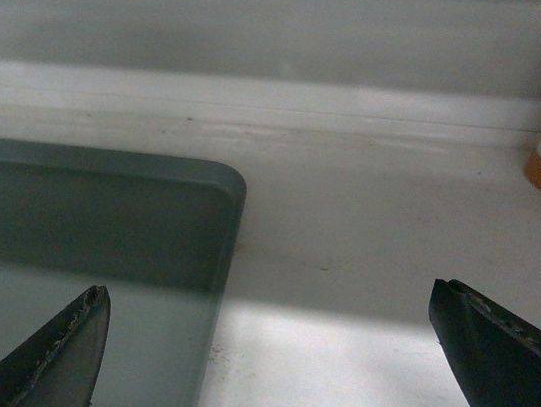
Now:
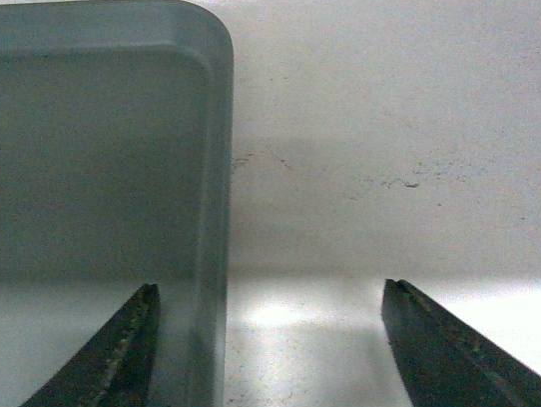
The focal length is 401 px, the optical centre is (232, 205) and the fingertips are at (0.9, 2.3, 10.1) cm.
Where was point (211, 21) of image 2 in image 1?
[238, 177]
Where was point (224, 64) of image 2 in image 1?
[241, 198]
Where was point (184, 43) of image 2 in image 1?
[222, 184]
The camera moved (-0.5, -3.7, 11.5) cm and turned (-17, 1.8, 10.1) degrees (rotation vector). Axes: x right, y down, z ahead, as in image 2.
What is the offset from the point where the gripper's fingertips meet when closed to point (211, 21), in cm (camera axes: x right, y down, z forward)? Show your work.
Match in image 1: (238, 177)
Lens distortion: small, but the parallax is too slight for a reliable depth
Depth ≈ 14.8 cm
Right of the camera = (x − centre x) × depth / focal length = (211 − 232) × 14.8 / 401 = -0.8 cm
Down from the camera = (y − centre y) × depth / focal length = (21 − 205) × 14.8 / 401 = -6.8 cm
From the fingertips = (right, down, depth) − fingertips = (-0.8, -6.8, 14.8) − (0.9, 2.3, 10.1) = (-1.7, -9.1, 4.7) cm
If I closed now, would that point be between the fingertips? no
